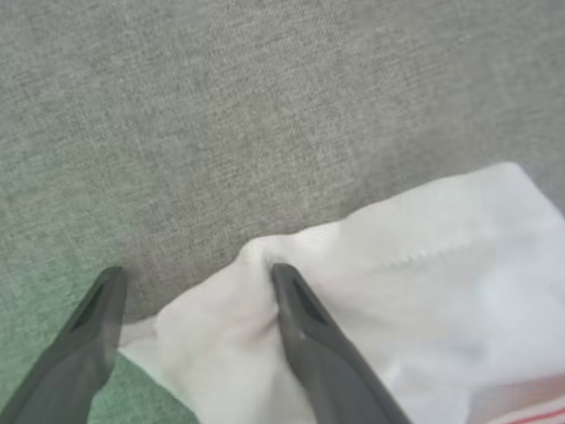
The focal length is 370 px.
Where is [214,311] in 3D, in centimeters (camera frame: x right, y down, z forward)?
(-1.8, 2.6, 9.6)

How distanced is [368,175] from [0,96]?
0.11 meters

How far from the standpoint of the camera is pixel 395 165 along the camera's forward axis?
0.12 m

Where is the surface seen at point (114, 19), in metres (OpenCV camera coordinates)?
(-0.049, -0.057, 0.100)

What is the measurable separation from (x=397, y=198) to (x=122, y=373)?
98 mm

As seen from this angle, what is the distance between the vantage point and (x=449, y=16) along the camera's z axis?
4.87 inches

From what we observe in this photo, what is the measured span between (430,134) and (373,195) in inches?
1.01

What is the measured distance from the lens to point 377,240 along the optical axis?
11.1cm

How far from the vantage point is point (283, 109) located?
112 mm

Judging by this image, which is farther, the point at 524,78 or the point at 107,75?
the point at 524,78

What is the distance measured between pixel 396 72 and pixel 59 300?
0.404ft

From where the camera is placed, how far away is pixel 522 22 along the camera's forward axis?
0.426ft

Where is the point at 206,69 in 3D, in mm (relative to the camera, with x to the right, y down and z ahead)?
(-22, -42, 107)

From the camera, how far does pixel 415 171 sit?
0.401ft

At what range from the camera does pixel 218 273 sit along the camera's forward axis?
4.13 inches

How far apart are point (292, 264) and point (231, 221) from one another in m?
0.02

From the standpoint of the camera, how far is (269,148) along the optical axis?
112mm

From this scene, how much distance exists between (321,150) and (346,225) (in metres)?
0.02

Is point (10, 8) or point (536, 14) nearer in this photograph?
point (10, 8)

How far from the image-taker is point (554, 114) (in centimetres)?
13.3
